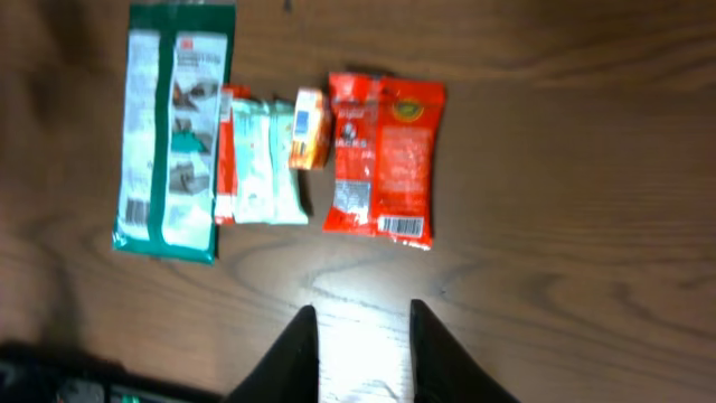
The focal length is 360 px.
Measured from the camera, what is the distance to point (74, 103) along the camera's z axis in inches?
18.00

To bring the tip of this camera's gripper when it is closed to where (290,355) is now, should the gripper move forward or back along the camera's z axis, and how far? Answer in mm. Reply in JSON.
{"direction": "back", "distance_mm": 29}

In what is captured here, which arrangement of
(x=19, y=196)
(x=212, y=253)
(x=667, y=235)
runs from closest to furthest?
(x=667, y=235) < (x=212, y=253) < (x=19, y=196)

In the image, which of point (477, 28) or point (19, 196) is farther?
point (19, 196)

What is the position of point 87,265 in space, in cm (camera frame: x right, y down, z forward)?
(-34.8, 8.6, 46.9)

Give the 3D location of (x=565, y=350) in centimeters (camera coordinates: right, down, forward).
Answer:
(20.7, 14.8, 35.3)

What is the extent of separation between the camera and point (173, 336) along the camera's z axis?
447 millimetres

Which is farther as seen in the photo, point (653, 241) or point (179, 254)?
point (179, 254)

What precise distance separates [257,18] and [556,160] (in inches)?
13.61

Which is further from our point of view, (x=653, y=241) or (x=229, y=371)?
(x=229, y=371)

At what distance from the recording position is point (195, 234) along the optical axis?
0.418m

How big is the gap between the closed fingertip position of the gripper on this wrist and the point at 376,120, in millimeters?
274

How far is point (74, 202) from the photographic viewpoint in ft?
1.530

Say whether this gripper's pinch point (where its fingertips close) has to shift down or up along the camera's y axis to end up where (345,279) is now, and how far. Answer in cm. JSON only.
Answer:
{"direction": "down", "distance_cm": 5.2}

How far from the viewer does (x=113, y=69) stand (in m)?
0.442

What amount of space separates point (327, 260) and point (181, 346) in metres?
0.222

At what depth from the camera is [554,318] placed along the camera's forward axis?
13.91 inches

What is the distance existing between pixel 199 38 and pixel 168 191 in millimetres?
178

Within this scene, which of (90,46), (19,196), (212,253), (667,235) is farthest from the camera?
(19,196)

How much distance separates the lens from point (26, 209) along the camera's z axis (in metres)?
0.484

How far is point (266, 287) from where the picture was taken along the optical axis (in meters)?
0.416

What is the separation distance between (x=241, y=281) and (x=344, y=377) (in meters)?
0.160

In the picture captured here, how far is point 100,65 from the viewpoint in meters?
0.445

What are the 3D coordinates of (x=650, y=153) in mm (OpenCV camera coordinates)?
(270, -42, 328)

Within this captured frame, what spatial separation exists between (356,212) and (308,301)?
0.127 meters

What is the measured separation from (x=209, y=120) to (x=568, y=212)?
38.6 centimetres

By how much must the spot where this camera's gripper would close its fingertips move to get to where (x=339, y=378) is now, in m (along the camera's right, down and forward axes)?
(-0.017, 0.165, 0.309)
